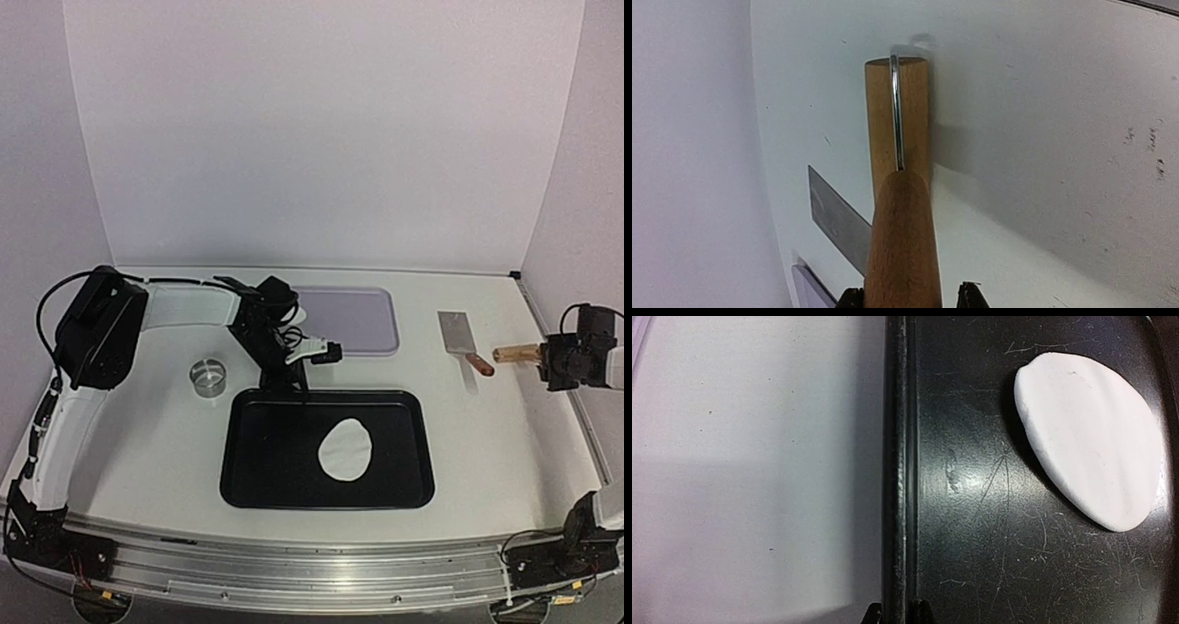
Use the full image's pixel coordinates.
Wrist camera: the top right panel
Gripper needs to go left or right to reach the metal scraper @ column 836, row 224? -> I'd say left.
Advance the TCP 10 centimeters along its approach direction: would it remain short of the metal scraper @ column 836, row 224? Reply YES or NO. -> YES
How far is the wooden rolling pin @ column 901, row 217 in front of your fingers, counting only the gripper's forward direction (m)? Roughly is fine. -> Something like 0.03 meters.
